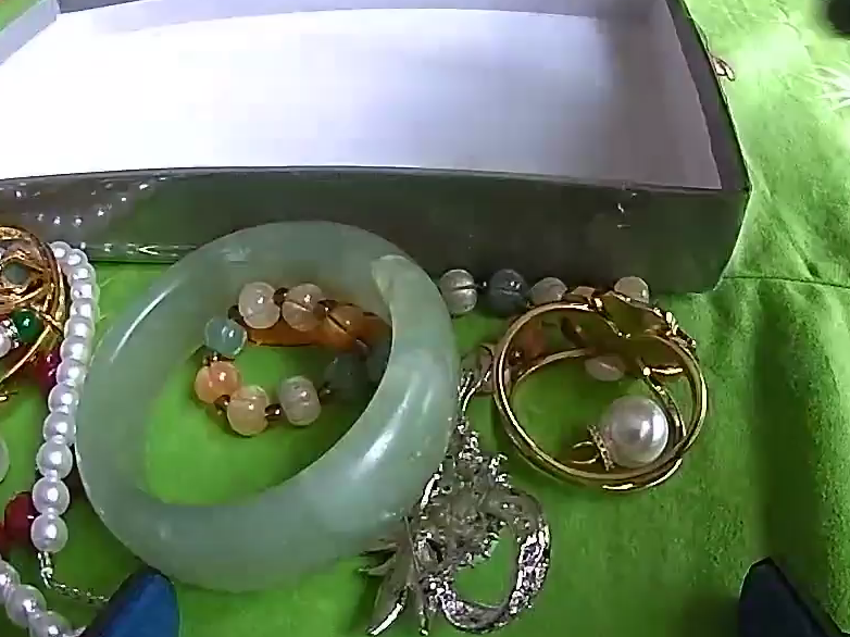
If a robot told to pick up whichever of the pearl at x=634, y=426 or the silver brooch at x=471, y=504 is on the left grabbed the wrong one, which did it grab?
1. the pearl
2. the silver brooch
1.

If a caption for this image read 'the pearl at x=634, y=426 is on the right, the silver brooch at x=471, y=504 is on the left', would the caption contain an error?
1. no
2. yes
1.

